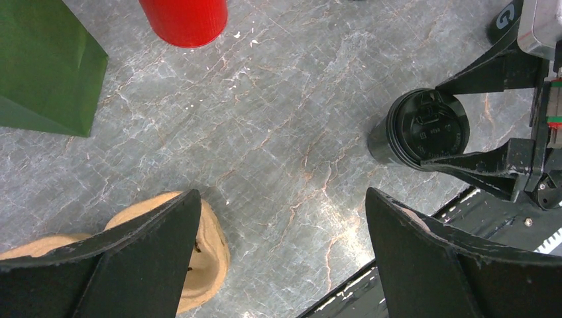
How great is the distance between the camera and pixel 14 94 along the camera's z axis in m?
0.237

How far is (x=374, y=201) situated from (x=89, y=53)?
353 mm

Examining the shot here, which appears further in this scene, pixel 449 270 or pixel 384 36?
pixel 384 36

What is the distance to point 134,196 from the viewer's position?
0.340 metres

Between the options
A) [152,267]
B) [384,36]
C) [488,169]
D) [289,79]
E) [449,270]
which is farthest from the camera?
[384,36]

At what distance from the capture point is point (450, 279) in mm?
72

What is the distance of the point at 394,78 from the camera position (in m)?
0.415

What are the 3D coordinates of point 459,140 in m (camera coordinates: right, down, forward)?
(0.180, -0.020, 0.294)

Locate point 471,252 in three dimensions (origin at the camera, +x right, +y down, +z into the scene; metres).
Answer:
(0.046, 0.023, 0.070)

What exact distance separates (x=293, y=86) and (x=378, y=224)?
296 mm

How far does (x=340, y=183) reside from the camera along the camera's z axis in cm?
37.7

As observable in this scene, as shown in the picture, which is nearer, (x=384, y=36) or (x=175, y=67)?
(x=175, y=67)

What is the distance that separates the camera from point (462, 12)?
45.4cm

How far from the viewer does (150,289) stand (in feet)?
0.306

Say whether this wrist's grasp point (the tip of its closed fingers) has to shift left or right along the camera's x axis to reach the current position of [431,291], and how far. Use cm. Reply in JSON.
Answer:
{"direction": "right", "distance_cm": 4.4}

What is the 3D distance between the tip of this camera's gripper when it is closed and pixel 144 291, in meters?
0.077

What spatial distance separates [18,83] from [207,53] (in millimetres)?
204

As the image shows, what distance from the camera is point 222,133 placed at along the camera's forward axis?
1.205ft

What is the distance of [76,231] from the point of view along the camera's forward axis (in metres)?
0.325

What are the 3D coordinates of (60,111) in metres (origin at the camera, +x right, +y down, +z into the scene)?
(-0.231, -0.050, 0.291)

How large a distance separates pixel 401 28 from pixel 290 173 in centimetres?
28.4

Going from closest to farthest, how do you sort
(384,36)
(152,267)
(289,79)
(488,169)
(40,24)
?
1. (152,267)
2. (488,169)
3. (40,24)
4. (289,79)
5. (384,36)

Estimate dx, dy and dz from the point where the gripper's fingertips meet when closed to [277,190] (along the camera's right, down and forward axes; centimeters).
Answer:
(-0.8, 2.0, 21.5)

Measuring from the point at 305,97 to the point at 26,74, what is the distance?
29.0cm

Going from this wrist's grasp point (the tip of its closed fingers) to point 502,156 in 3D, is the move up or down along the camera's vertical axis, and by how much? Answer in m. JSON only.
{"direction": "up", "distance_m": 0.021}

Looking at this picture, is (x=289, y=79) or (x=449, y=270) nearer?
(x=449, y=270)

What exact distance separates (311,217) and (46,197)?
0.312 meters
